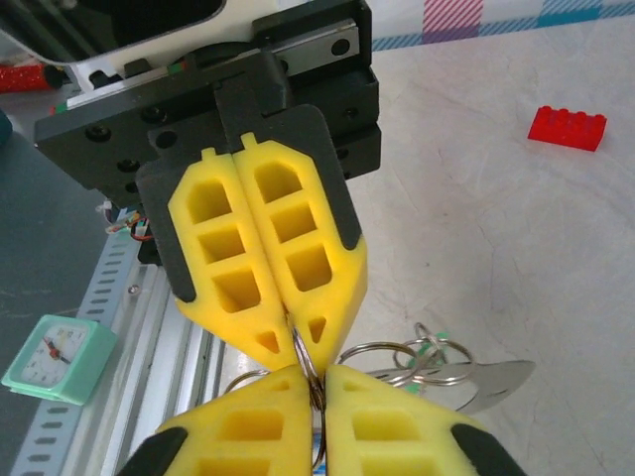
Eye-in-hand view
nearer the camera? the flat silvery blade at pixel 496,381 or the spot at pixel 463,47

the flat silvery blade at pixel 496,381

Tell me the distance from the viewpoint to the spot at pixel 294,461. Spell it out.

fifty-six millimetres

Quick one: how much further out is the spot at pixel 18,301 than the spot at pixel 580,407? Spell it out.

one hundred twenty-five millimetres

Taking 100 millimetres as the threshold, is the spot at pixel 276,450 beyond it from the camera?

no

